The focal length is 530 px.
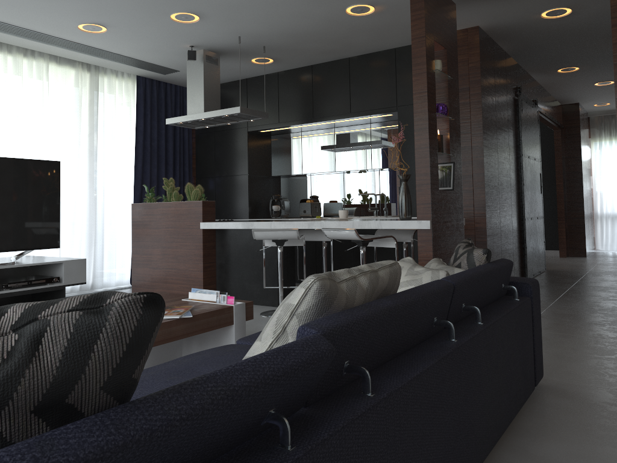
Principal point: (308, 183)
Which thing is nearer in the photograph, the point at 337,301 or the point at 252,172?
the point at 337,301

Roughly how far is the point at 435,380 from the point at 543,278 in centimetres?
542

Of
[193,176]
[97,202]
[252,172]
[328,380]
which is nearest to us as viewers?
[328,380]

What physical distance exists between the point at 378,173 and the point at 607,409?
4395 millimetres

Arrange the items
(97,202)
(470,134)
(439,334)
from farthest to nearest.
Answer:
(97,202) → (470,134) → (439,334)

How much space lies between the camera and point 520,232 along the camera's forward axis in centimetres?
603

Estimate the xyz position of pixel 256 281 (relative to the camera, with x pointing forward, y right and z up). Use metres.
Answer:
(4.85, -0.47, -0.89)

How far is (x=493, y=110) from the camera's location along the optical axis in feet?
17.4

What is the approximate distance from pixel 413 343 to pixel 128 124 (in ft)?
18.6

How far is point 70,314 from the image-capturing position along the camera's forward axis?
632mm

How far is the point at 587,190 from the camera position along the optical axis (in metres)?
9.18

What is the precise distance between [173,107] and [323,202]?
2330 millimetres

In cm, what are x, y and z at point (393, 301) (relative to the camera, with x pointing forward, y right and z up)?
(138, 22, -30)

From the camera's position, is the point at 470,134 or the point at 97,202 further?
the point at 97,202

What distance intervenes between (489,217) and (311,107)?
7.81 feet

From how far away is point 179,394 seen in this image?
2.36 feet

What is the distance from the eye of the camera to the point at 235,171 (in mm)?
6825

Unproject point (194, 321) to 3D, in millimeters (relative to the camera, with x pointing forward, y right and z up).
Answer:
(2627, -564, -676)

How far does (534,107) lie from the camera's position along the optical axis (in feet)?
22.7

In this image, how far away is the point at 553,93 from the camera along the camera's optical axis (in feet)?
26.4

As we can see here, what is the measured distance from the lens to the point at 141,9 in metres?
4.44

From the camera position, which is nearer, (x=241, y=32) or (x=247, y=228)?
(x=247, y=228)

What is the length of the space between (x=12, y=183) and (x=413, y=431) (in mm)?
3737
